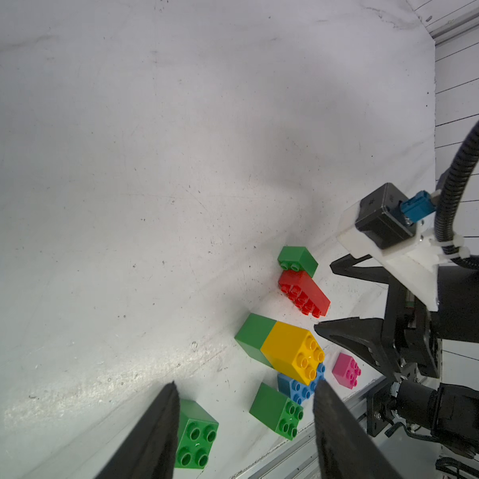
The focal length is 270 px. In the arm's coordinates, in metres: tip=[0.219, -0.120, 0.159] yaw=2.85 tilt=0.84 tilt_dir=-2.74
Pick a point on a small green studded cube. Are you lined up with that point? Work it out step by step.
Small green studded cube: at (196, 433)
Going straight down, the gripper lands at: (235, 393)
Offset right in the picture ≈ 0.049 m (as if seen from straight overhead; perspective puts the point's pixel left of the landing spot)
Offset up in the picture ≈ -0.082 m
Picture right, in the arm's axes = (cos(yaw), sin(yaw)) = (cos(2.85), sin(2.85)) = (-0.958, 0.287)
Picture up, in the arm's axes = (-sin(yaw), cos(yaw)) = (-0.287, -0.958)
Move = offset right * picture right + offset up * picture up = 0.049 * (-0.958, 0.287) + (-0.082) * (-0.287, -0.958) = (-0.023, 0.093) m
Goal = tip + move = (0.219, -0.120) + (-0.023, 0.093) = (0.196, -0.027) m
Length of the move = sqrt((-0.023)^2 + 0.093^2) = 0.096 m
Lined up (within 0.02 m)? 0.096 >= 0.02, so no
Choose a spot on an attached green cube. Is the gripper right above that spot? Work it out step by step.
Attached green cube: at (295, 258)
Going straight down, the gripper lands at: (235, 393)
Offset right in the picture ≈ 0.182 m
Offset up in the picture ≈ 0.038 m
Picture right, in the arm's axes = (cos(yaw), sin(yaw)) = (cos(2.85), sin(2.85)) = (-0.958, 0.287)
Picture up, in the arm's axes = (-sin(yaw), cos(yaw)) = (-0.287, -0.958)
Move = offset right * picture right + offset up * picture up = 0.182 * (-0.958, 0.287) + 0.038 * (-0.287, -0.958) = (-0.185, 0.016) m
Goal = tip + move = (0.219, -0.120) + (-0.185, 0.016) = (0.034, -0.104) m
Length of the move = sqrt((-0.185)^2 + 0.016^2) = 0.186 m
Lined up (within 0.02 m)? 0.186 >= 0.02, so no
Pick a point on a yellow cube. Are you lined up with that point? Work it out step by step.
Yellow cube: at (292, 351)
Going straight down, the gripper lands at: (235, 393)
Offset right in the picture ≈ 0.120 m
Offset up in the picture ≈ -0.033 m (as if seen from straight overhead; perspective puts the point's pixel above the landing spot)
Picture right, in the arm's axes = (cos(yaw), sin(yaw)) = (cos(2.85), sin(2.85)) = (-0.958, 0.287)
Picture up, in the arm's axes = (-sin(yaw), cos(yaw)) = (-0.287, -0.958)
Move = offset right * picture right + offset up * picture up = 0.120 * (-0.958, 0.287) + (-0.033) * (-0.287, -0.958) = (-0.105, 0.066) m
Goal = tip + move = (0.219, -0.120) + (-0.105, 0.066) = (0.114, -0.054) m
Length of the move = sqrt((-0.105)^2 + 0.066^2) = 0.124 m
Lined up (within 0.02 m)? 0.124 >= 0.02, so no
